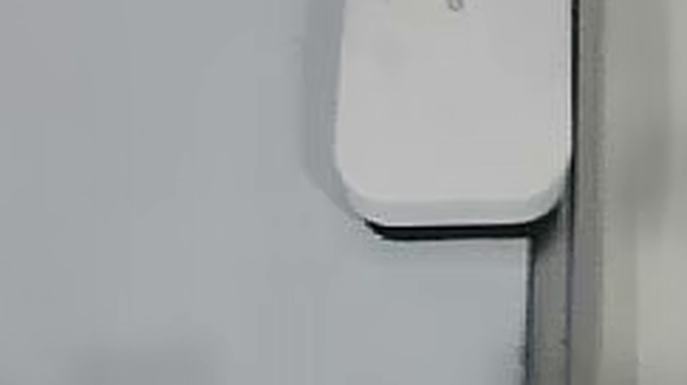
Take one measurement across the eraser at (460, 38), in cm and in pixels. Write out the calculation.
True span ≈ 6.0 cm
Opposite edges: (340, 38), (572, 38)
Span in the image = 572 - 340 = 232 px
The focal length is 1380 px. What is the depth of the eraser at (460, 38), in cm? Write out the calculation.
Distance = focal length × true span / span in the image = 1380 × 6.0 / 232 = 35.7 cm
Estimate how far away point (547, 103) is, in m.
0.348
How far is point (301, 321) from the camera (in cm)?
35.5
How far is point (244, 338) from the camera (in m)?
0.354
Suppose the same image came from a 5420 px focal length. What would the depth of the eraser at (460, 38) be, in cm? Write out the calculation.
Distance = focal length × true span / span in the image = 5420 × 6.0 / 232 = 140.2 cm
